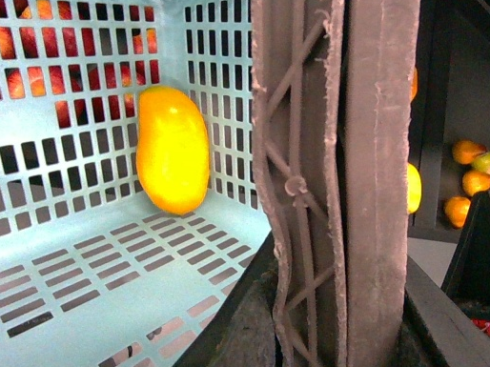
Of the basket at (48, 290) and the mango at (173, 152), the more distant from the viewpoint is the mango.
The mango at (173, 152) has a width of 0.06 metres.
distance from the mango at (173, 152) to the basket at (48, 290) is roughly 0.13 metres
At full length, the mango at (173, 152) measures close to 0.11 metres.
